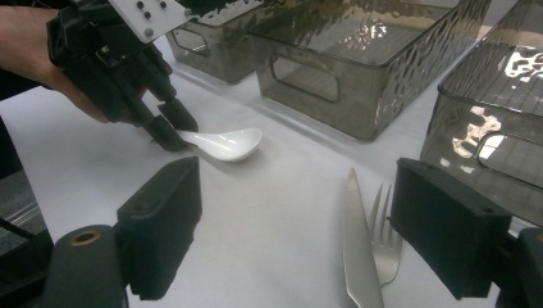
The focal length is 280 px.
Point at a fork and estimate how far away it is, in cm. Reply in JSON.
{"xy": [387, 240], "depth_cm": 18.7}
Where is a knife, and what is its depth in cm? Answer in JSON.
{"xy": [360, 270], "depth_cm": 16.6}
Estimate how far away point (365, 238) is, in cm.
18.6
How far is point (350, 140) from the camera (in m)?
0.261
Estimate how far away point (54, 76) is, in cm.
21.5
